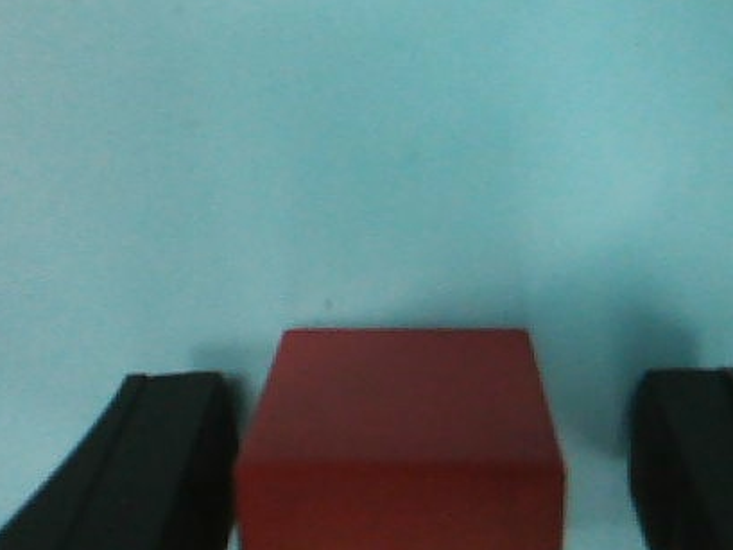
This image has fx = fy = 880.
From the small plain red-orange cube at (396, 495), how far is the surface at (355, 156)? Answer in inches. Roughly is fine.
about 2 inches
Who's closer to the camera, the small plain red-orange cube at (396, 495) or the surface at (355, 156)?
the small plain red-orange cube at (396, 495)
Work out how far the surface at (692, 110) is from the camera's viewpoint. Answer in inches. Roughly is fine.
about 5 inches
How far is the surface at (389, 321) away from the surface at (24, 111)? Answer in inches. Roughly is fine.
about 2 inches
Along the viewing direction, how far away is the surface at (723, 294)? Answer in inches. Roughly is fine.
about 5 inches
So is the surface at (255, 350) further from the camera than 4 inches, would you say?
yes
